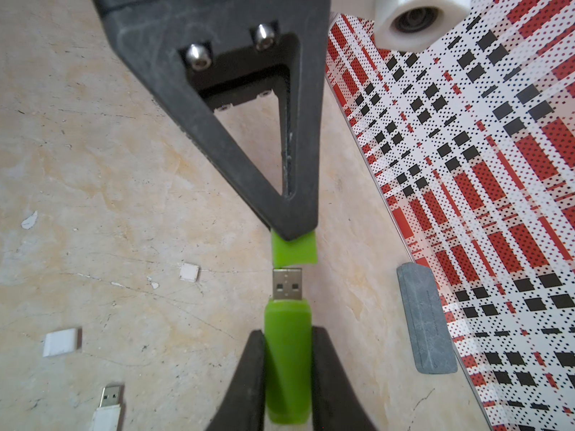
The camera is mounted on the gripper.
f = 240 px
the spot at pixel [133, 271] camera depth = 24.3 cm
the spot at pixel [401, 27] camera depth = 11.4 cm
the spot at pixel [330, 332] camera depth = 33.4 cm
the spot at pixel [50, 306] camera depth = 20.2 cm
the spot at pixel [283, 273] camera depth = 9.4 cm
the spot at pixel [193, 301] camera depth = 26.1 cm
